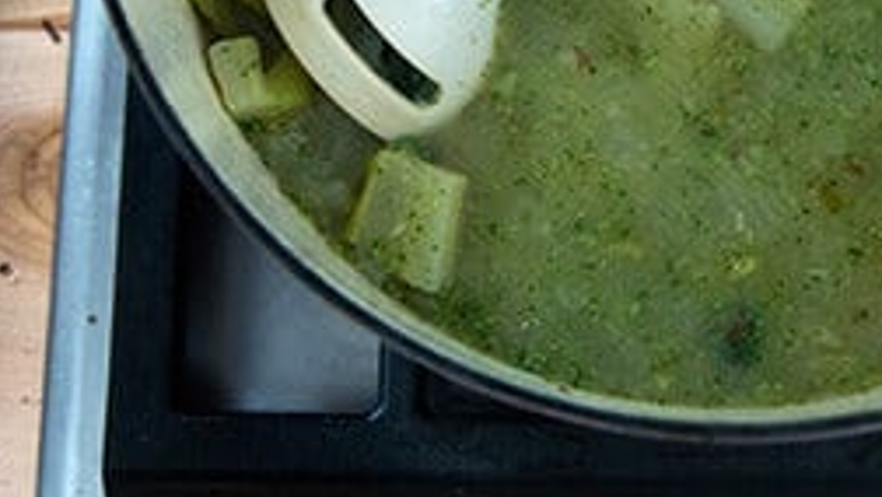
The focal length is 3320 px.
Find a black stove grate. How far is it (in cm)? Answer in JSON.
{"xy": [670, 477], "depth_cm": 76.5}
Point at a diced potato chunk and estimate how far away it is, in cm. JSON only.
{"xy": [411, 218], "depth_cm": 74.9}
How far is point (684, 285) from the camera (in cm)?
75.5
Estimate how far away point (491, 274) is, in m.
0.76
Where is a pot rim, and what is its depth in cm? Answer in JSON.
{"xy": [635, 407], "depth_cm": 68.1}
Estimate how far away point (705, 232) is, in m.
0.76
